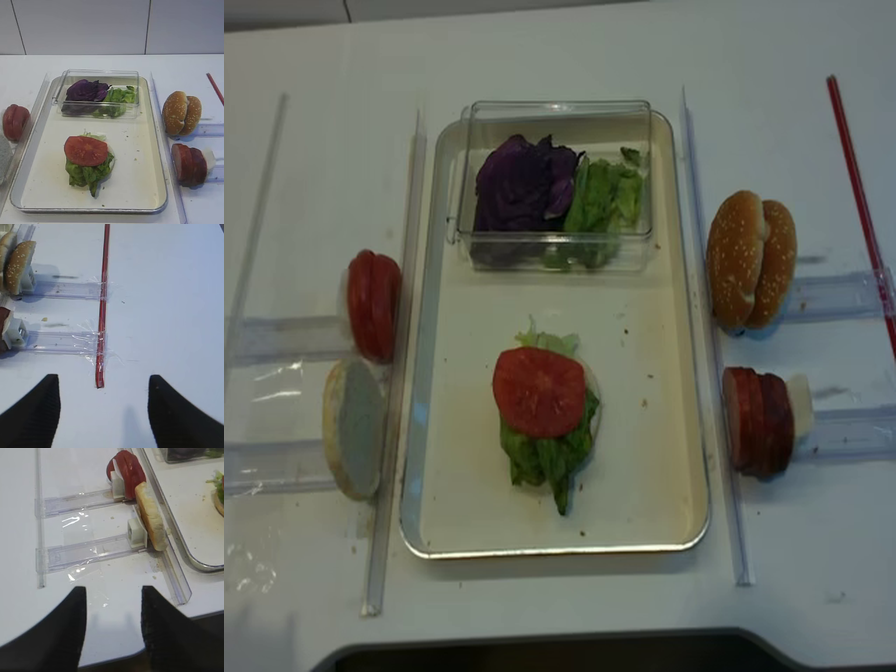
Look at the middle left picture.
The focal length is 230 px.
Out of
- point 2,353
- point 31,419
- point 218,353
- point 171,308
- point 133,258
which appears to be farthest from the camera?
point 133,258

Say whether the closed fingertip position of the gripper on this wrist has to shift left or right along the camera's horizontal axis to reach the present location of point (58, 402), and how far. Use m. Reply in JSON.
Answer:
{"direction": "left", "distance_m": 0.023}

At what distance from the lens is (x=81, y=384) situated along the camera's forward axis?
300mm

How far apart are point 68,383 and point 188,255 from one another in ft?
1.169

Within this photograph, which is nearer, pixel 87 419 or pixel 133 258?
pixel 87 419

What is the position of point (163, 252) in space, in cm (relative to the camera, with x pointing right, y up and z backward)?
(10.5, 17.2, -47.1)

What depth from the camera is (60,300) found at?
381 mm

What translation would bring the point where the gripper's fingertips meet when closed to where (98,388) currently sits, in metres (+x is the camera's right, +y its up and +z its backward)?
(-0.013, -0.047, -0.175)

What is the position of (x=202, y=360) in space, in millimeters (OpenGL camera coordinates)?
(128, -35, -332)

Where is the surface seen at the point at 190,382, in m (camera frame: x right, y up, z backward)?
(0.104, -0.062, -0.312)

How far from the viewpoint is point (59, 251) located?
0.454 meters

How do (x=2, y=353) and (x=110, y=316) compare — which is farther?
(x=110, y=316)

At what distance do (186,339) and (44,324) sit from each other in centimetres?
22.0

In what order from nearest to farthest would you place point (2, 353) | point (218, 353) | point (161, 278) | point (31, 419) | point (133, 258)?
point (31, 419) → point (2, 353) → point (218, 353) → point (161, 278) → point (133, 258)

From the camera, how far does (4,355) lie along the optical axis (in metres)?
0.317

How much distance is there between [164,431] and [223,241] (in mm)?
530

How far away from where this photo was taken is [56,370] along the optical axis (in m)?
0.309

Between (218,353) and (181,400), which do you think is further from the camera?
(218,353)

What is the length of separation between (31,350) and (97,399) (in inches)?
4.66

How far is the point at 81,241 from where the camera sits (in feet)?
1.571

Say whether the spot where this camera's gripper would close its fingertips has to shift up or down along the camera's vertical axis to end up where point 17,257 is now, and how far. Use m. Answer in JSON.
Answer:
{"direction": "up", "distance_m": 0.130}

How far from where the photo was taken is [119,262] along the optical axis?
446mm

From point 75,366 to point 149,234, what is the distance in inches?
14.02

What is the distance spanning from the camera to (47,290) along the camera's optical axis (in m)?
0.393

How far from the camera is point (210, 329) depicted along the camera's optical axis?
0.365 metres

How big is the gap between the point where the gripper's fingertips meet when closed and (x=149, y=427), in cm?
18.3

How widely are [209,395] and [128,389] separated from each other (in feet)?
0.346
